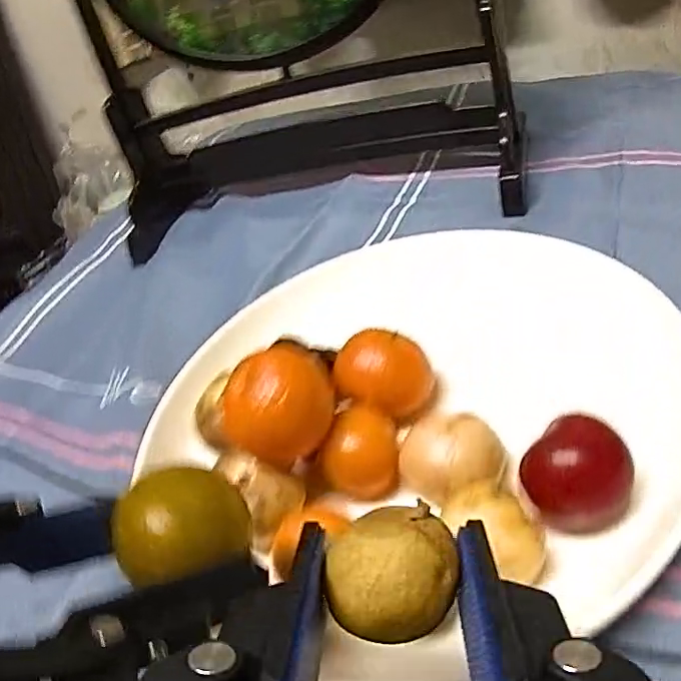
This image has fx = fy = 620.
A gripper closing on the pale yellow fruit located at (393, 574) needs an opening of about 0.023 meters.
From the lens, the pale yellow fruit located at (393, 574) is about 0.103 meters away.
